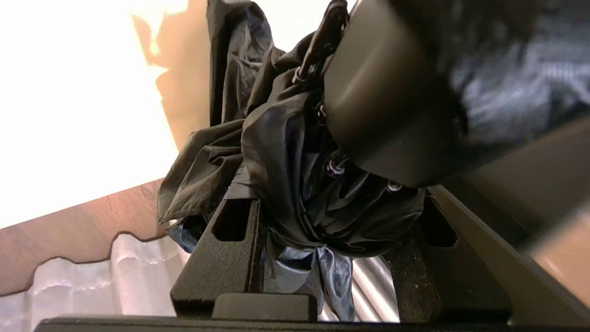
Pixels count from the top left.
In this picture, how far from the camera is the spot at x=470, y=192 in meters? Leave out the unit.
0.473

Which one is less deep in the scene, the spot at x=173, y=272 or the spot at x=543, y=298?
spot at x=543, y=298

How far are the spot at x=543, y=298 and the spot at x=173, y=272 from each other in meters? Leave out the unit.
0.823

